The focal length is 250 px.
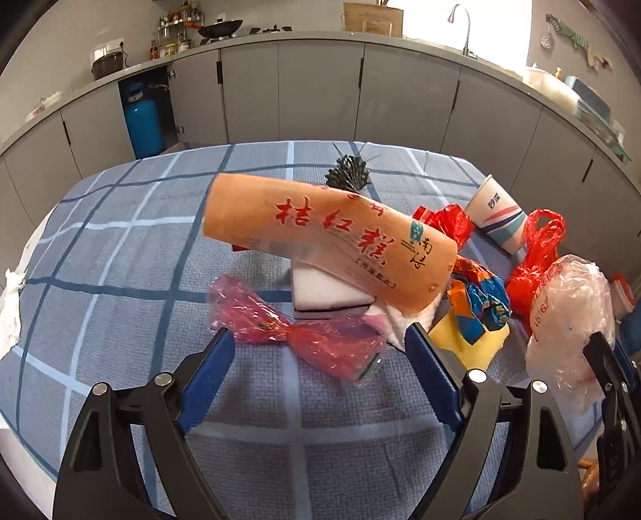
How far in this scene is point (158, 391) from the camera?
59 millimetres

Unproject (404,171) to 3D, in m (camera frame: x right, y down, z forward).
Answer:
(0.132, -0.139, 0.343)

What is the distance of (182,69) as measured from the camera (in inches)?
40.99

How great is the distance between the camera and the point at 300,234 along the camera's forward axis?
14.8 centimetres

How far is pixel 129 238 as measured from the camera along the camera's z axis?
233mm

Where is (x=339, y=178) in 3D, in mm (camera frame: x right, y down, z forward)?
(24, -93, 262)

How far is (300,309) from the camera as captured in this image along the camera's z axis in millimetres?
166

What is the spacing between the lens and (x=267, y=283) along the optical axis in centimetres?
20.0

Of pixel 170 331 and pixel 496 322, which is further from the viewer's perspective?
pixel 170 331

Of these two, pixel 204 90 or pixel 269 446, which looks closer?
pixel 269 446

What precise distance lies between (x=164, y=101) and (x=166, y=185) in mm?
1643

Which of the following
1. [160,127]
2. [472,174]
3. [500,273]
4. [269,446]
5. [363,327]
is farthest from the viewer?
[160,127]

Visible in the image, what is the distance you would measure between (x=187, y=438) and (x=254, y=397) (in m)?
0.058

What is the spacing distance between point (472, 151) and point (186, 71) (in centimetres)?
170.5

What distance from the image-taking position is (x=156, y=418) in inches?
1.90

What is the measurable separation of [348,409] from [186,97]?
1828mm

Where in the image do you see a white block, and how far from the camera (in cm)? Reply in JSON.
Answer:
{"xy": [325, 288], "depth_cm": 16.9}

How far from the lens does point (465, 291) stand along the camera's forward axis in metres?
0.140
